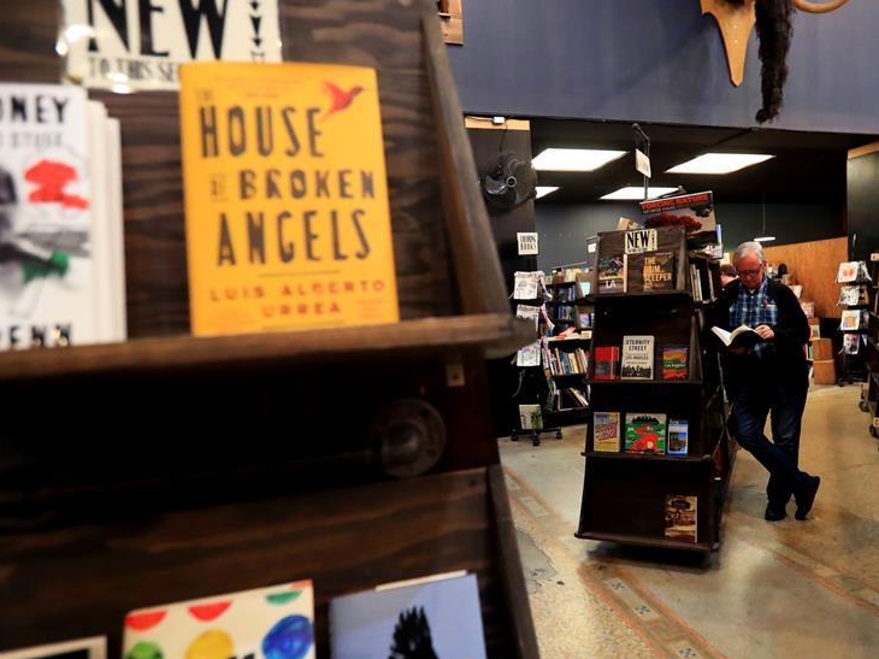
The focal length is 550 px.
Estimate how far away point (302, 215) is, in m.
0.586
